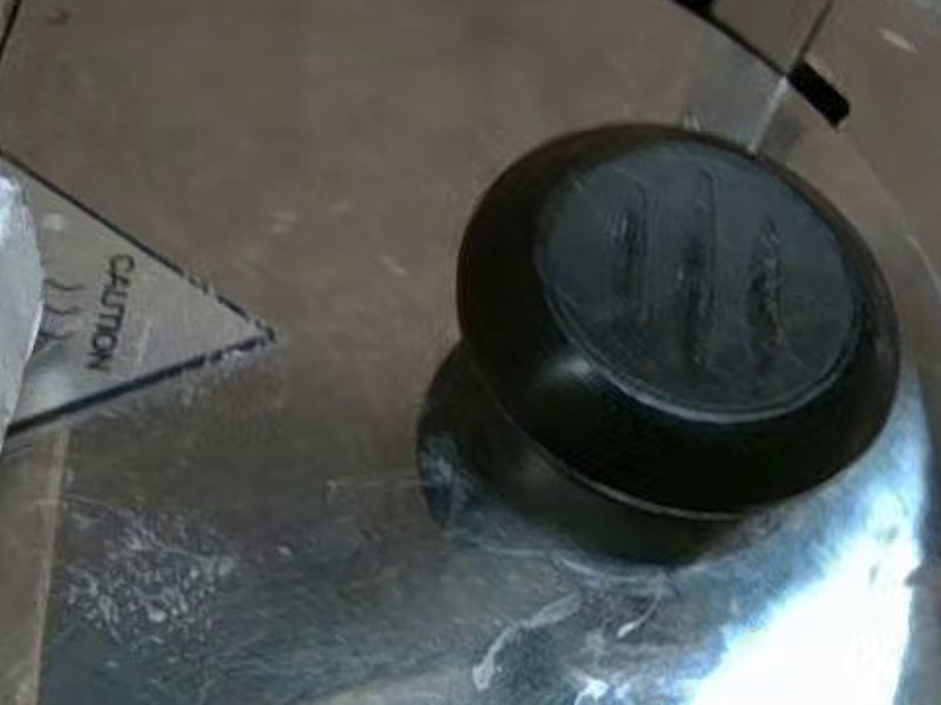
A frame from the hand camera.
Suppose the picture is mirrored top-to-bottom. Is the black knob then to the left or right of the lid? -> right
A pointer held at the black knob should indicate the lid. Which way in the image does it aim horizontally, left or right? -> left
